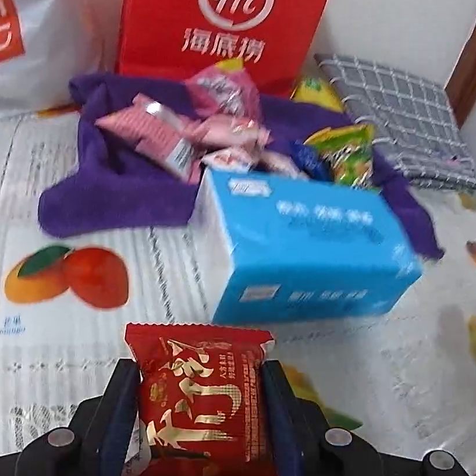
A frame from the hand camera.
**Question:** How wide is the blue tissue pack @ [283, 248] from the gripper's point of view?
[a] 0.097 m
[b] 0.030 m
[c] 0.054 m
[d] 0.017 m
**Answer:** a

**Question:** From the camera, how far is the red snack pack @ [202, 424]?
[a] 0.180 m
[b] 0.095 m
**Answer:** b

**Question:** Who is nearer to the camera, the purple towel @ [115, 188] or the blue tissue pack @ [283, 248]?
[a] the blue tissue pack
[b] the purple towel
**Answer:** a

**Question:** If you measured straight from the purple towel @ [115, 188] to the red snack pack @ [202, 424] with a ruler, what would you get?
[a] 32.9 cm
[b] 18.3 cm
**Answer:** b

